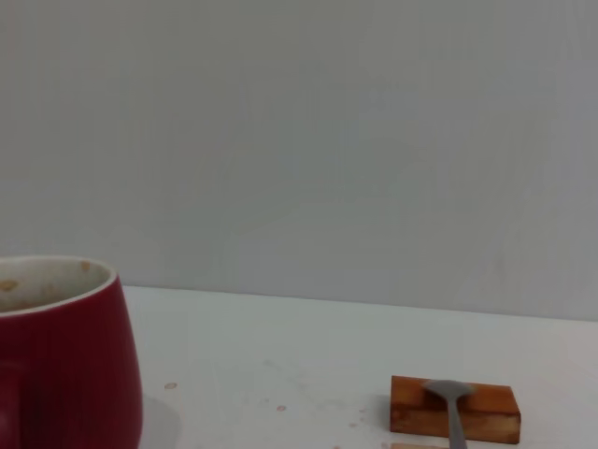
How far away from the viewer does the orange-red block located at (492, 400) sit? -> The camera is 276 mm from the orange-red block located at (492, 400).
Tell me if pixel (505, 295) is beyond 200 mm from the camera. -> yep
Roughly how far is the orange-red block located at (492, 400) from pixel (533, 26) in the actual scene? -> Somewhere around 246 mm.
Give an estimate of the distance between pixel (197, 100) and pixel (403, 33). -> 160 mm
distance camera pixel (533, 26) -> Maybe 377 mm.
